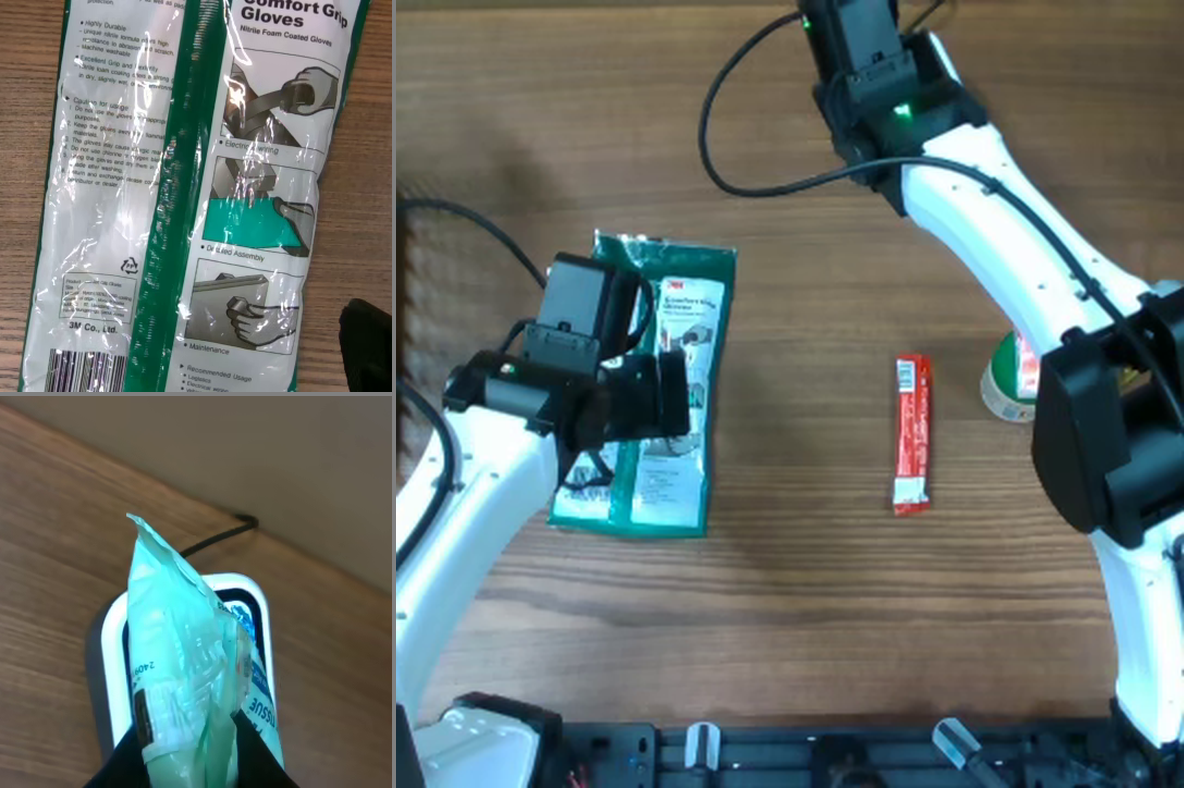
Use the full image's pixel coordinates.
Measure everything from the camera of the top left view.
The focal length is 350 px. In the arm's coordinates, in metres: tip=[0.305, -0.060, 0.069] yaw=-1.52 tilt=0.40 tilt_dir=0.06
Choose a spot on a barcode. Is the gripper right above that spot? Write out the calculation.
Barcode: pixel (85, 369)
Going straight down, the gripper lands at: (156, 261)
Offset right in the image ≈ -0.033 m
Offset up in the image ≈ -0.052 m
Image right, in the arm's axes = (cos(yaw), sin(yaw)) = (cos(-1.52), sin(-1.52)) = (0.051, -0.999)
Image up, in the arm's axes = (-sin(yaw), cos(yaw)) = (0.999, 0.051)
Move = offset right × image right + offset up × image up = -0.033 × (0.051, -0.999) + (-0.052) × (0.999, 0.051) = (-0.054, 0.030) m
New position = tip + move = (0.305, -0.060) + (-0.054, 0.030) = (0.251, -0.030) m
Distance to move = √((-0.054)² + 0.030²) = 0.062 m
Lined up (within 0.02 m)? 0.062 ≥ 0.02, so no
